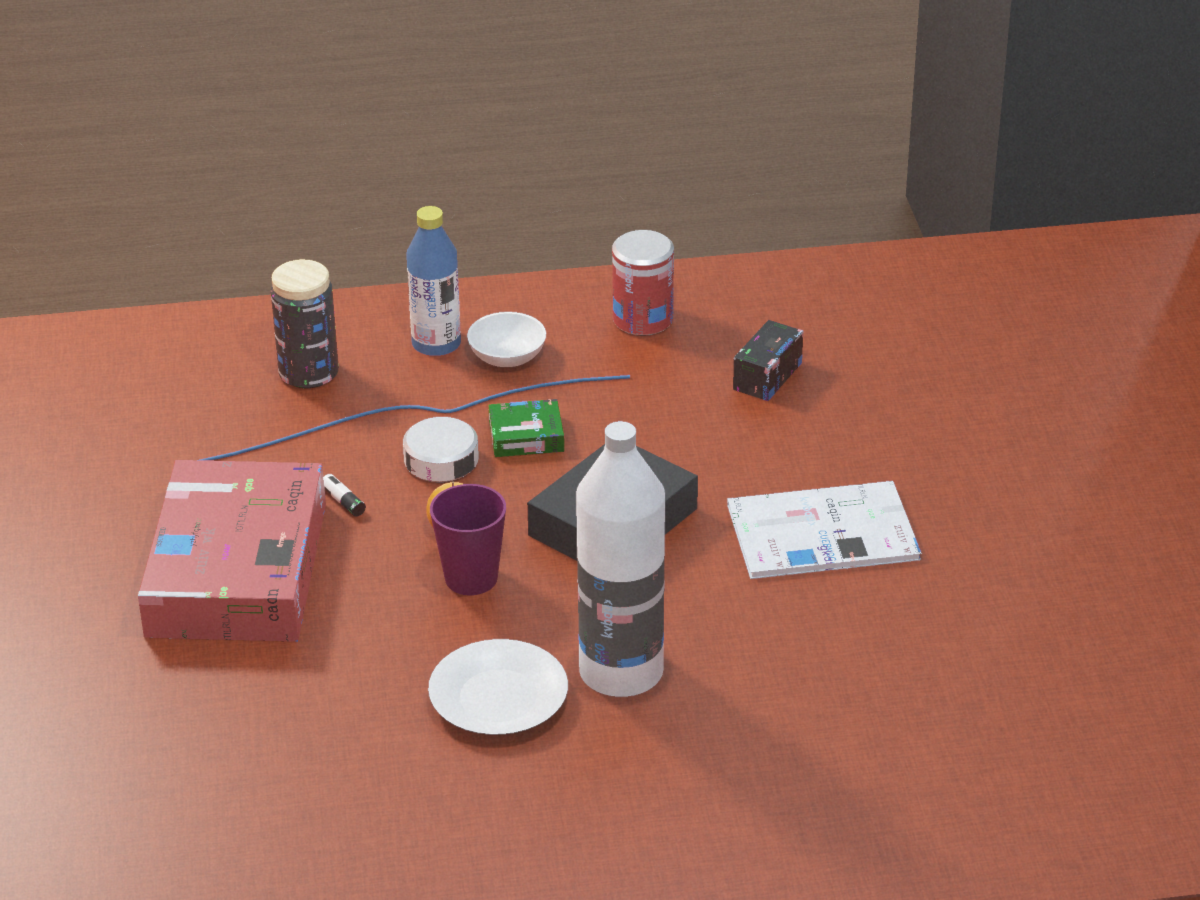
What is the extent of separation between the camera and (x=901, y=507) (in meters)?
3.082

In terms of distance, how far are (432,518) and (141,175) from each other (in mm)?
2156

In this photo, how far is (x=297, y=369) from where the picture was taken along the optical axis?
10.697ft

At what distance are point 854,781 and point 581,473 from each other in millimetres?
517

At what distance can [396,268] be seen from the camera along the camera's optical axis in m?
4.677

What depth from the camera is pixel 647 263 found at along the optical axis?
3.296 meters

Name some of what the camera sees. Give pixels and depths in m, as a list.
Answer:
- box (768,360): 3.238 m
- can (643,282): 3.311 m

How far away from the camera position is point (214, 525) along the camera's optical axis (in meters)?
2.987

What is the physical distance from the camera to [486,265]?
15.362 ft

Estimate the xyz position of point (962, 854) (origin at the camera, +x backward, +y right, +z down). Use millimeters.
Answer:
(-2676, 350, 391)

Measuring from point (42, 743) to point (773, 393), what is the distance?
38.00 inches

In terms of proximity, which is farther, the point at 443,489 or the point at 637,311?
the point at 637,311

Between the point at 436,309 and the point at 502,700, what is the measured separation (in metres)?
0.623

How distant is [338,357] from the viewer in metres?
3.333

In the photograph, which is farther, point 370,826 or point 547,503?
point 547,503

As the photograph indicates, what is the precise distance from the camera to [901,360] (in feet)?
10.890

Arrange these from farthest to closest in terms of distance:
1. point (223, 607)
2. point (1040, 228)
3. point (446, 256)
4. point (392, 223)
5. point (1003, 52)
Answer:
point (392, 223), point (1003, 52), point (1040, 228), point (446, 256), point (223, 607)

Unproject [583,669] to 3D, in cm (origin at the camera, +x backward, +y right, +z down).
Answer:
(-286.5, -1.7, 22.7)
